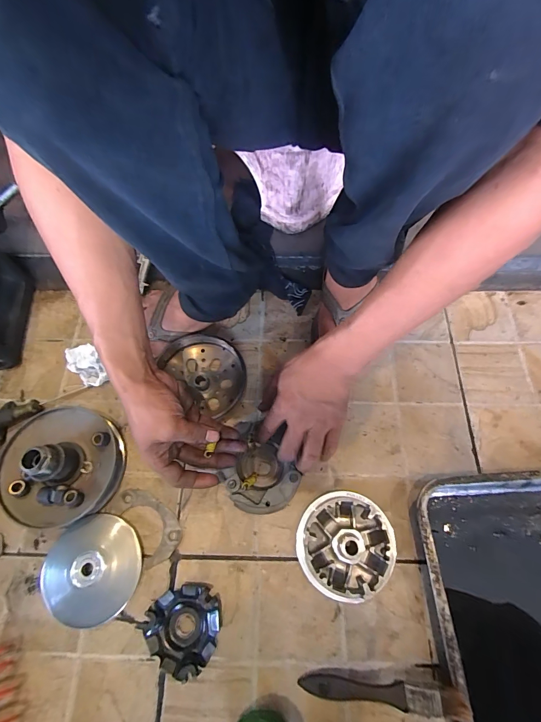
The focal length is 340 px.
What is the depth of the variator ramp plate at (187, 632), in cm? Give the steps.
Edge pixels: (185, 583), (185, 682)
Actual size: about 11.4 cm
Size in pixels = 682 - 583 = 99 px
Distance = focal length * actual size / size in pixels = 340 * 11.4 / 99 = 39.2 cm
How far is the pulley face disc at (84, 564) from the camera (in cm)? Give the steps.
Edge pixels: (91, 516), (91, 628)
Actual size: about 13.7 cm
Size in pixels = 628 - 516 = 112 px
Distance = focal length * actual size / size in pixels = 340 * 13.7 / 112 = 41.6 cm
